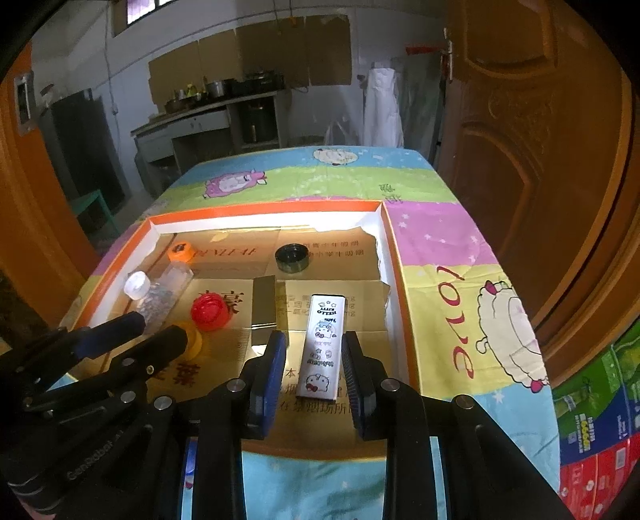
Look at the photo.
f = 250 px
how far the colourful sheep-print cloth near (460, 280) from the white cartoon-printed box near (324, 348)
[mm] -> Roughly 147mm in a straight line.
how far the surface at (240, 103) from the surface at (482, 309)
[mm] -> Roughly 1774mm in a straight line.
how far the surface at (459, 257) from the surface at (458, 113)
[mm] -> Roughly 826mm in a straight line.
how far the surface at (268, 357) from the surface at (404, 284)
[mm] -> Roughly 109mm in a straight line.
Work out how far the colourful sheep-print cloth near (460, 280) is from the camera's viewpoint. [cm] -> It's 20.6cm away.
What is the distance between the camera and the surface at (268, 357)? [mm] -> Looks like 98mm.
